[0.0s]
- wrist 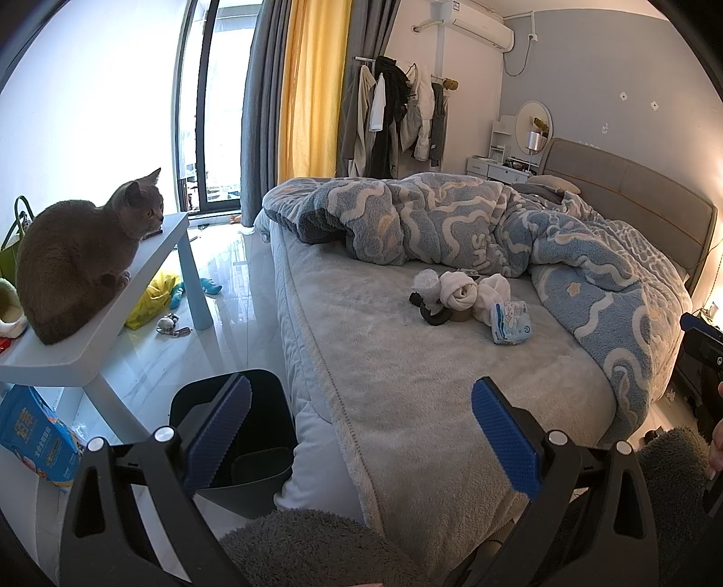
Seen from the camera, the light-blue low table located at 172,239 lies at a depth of 62.9cm.
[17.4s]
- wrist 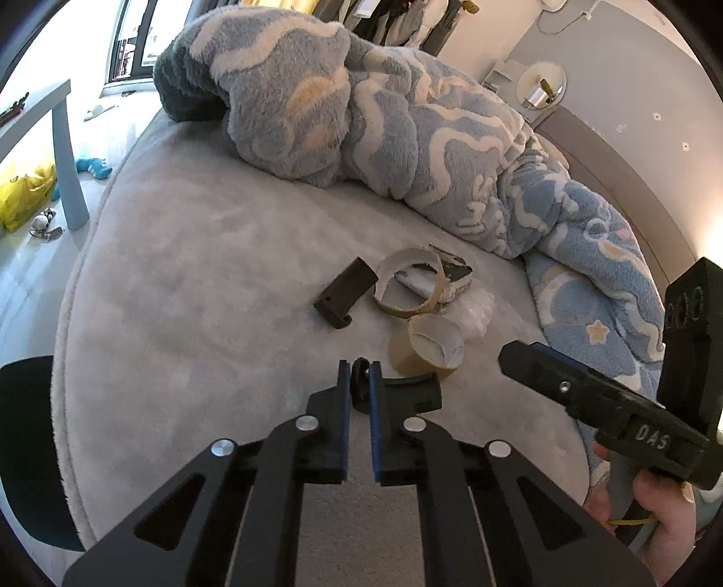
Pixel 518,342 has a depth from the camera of 11.9cm.
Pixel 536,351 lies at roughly 11.1cm from the camera.
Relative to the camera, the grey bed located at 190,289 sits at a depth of 12.8cm.
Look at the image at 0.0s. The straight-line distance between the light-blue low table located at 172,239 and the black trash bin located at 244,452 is 59.4cm.
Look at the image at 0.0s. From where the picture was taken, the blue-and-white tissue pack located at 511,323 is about 35.3cm away.
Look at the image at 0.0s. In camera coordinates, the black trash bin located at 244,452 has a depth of 57.2cm.
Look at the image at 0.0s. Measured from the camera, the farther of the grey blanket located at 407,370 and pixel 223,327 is pixel 223,327.
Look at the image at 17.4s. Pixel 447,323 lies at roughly 18.2cm from the camera.
